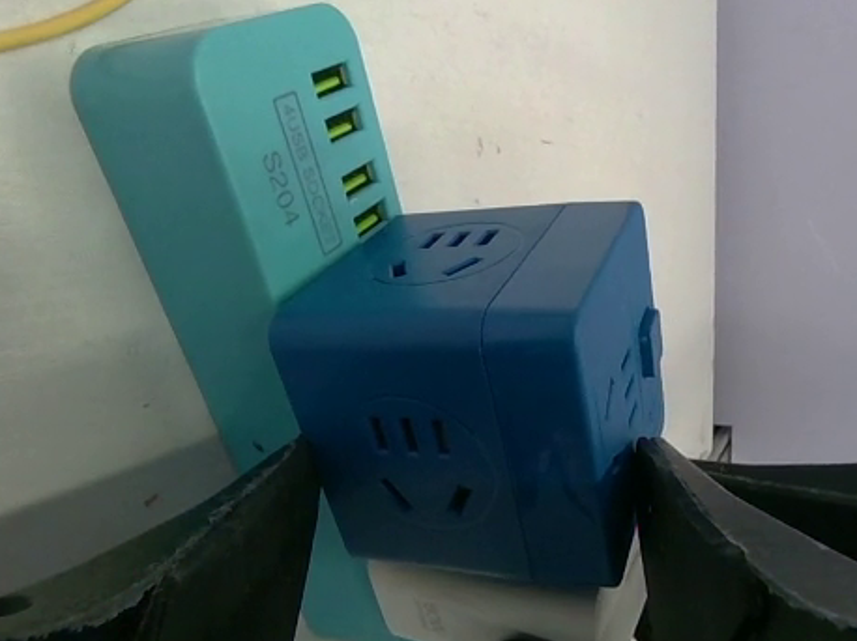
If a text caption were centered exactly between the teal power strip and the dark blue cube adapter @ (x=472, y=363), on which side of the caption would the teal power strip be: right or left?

left

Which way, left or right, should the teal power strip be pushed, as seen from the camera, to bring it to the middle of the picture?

right

